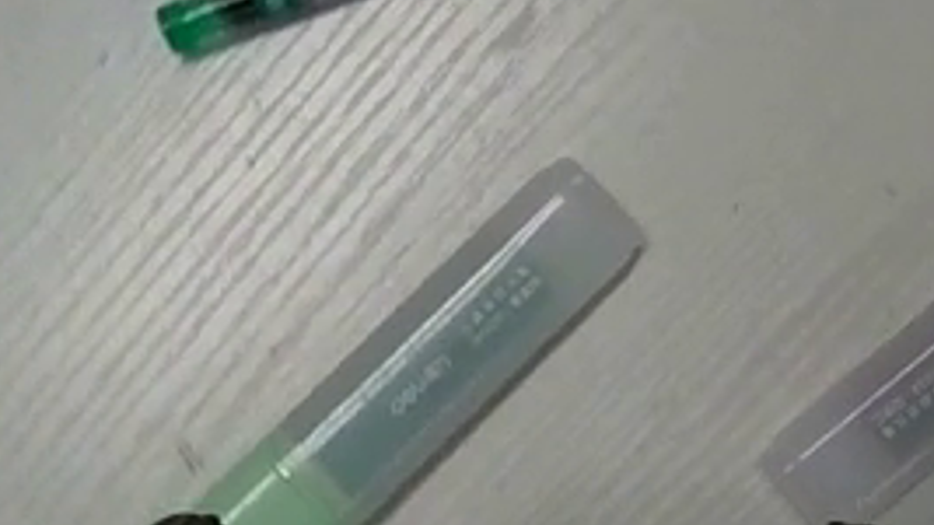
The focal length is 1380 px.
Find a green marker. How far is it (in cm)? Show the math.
Location: (299, 498)
Edges: (352, 355), (446, 450)
Size in the image = √((446 − 352)² + (450 − 355)²) = 134 px
Real size ≈ 2.4 cm
Depth = focal length × real size / size in the image = 1380 × 2.4 / 134 = 24.7 cm
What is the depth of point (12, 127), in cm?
26.3
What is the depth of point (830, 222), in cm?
26.7
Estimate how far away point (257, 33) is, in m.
0.263
